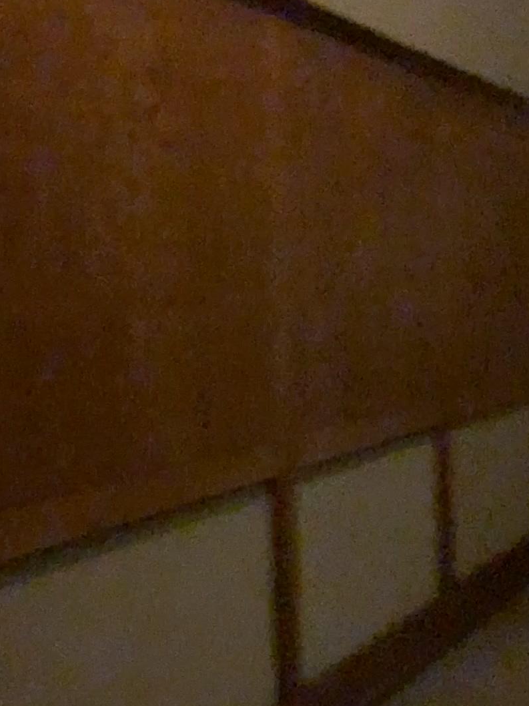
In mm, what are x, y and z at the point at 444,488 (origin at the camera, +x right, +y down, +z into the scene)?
(769, 580, 4602)

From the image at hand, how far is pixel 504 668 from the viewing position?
391 centimetres

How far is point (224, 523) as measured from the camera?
3.03m

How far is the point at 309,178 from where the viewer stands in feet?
11.2

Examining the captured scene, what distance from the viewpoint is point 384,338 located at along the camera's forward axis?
3.97 m

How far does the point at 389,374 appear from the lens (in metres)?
4.02

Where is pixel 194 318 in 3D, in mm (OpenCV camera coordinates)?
(-186, -91, 2852)

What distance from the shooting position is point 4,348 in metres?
2.21

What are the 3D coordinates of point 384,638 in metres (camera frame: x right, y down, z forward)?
(0.45, 1.07, 4.02)

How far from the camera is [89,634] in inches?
98.5

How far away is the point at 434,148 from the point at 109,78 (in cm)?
217

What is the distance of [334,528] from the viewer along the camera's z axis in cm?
365

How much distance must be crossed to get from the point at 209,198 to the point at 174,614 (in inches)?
43.8

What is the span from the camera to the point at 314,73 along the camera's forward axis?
136 inches
